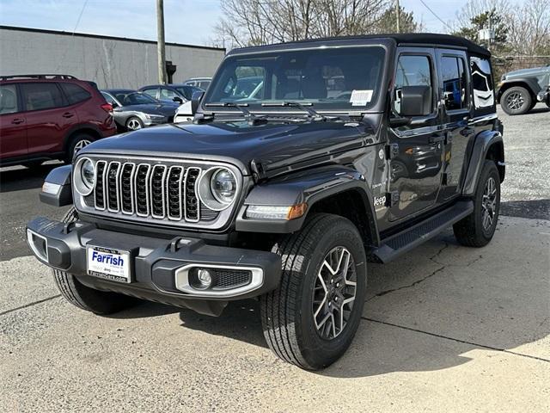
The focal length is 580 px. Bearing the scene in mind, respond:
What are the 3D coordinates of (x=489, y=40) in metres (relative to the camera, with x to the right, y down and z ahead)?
(12.24, -9.44, 33.00)

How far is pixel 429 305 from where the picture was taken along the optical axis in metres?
4.26

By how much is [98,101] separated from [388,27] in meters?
23.0

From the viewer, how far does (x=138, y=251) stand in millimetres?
3090

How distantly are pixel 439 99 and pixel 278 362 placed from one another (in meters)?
2.69

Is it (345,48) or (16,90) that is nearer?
(345,48)

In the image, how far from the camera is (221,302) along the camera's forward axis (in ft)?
10.00

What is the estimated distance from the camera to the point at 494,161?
595 cm

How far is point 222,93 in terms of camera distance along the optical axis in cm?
476

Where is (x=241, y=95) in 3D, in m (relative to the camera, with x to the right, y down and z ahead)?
(-0.27, -0.89, 4.66)

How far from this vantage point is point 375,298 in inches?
174

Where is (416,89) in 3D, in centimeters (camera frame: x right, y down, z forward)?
(95, -79, 387)

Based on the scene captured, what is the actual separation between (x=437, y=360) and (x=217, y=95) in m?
2.68

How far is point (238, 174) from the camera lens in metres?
2.98

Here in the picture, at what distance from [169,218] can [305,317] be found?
0.91 metres

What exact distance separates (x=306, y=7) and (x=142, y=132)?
23069mm

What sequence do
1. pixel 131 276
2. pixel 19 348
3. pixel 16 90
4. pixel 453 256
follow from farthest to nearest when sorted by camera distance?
1. pixel 16 90
2. pixel 453 256
3. pixel 19 348
4. pixel 131 276

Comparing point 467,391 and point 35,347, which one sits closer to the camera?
point 467,391

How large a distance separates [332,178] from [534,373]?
1577 mm

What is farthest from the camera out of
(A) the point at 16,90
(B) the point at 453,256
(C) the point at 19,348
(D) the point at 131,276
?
(A) the point at 16,90

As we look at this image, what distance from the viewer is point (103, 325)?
399cm

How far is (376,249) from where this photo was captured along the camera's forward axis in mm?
3852

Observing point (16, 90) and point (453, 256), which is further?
point (16, 90)
